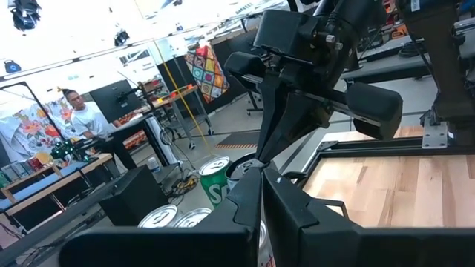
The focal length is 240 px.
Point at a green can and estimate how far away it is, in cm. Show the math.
Pixel: (213, 169)
Endpoints: (212, 204), (214, 159)
Size in pixels = √((214 − 212)² + (204 − 159)²) = 45 px
Actual size ≈ 7.3 cm
Distance = focal length × actual size / size in pixels = 240 × 7.3 / 45 = 38.9 cm
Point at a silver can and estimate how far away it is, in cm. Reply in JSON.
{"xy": [164, 216], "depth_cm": 30.5}
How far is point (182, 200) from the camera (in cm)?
281.8
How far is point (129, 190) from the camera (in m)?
2.180
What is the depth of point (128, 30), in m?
4.360
